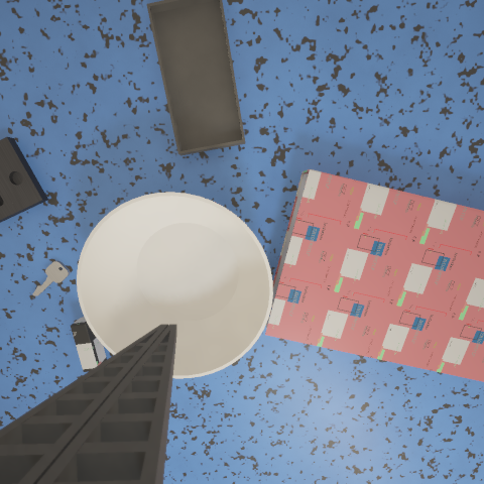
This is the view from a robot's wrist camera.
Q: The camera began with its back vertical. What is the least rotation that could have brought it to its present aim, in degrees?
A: 79 deg
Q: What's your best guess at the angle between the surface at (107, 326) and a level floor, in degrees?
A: 78 deg
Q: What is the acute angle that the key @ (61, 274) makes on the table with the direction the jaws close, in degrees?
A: 41 deg
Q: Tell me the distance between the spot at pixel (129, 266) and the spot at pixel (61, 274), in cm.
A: 8 centimeters
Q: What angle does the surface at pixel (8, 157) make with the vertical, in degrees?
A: 90 deg
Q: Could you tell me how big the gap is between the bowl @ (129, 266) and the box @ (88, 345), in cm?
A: 4 centimeters
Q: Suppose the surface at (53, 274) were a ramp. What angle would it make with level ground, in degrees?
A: 1 deg
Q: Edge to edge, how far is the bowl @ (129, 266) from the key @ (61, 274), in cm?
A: 6 centimeters
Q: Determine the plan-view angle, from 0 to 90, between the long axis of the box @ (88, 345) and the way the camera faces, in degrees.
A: 12 deg
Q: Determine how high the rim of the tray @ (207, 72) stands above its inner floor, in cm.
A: 1 centimeter
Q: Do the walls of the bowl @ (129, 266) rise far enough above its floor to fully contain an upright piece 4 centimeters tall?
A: yes
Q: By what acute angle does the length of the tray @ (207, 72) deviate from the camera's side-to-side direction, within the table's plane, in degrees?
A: 80 deg
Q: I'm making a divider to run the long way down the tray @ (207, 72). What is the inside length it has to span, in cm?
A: 12 centimeters
